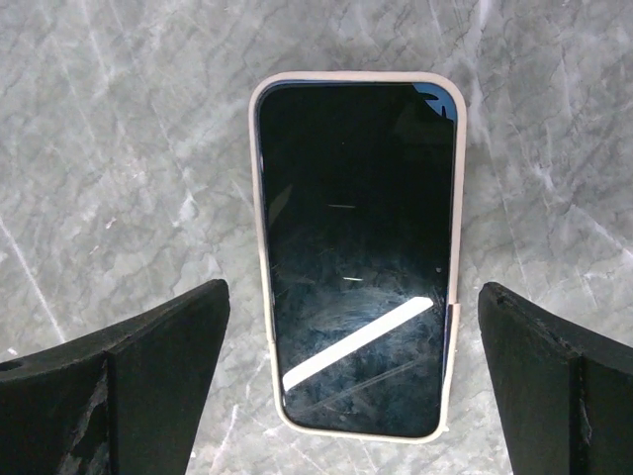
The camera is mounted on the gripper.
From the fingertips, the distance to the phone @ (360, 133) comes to 5.4 centimetres.
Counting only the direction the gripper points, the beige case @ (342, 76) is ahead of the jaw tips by 5.0 centimetres.
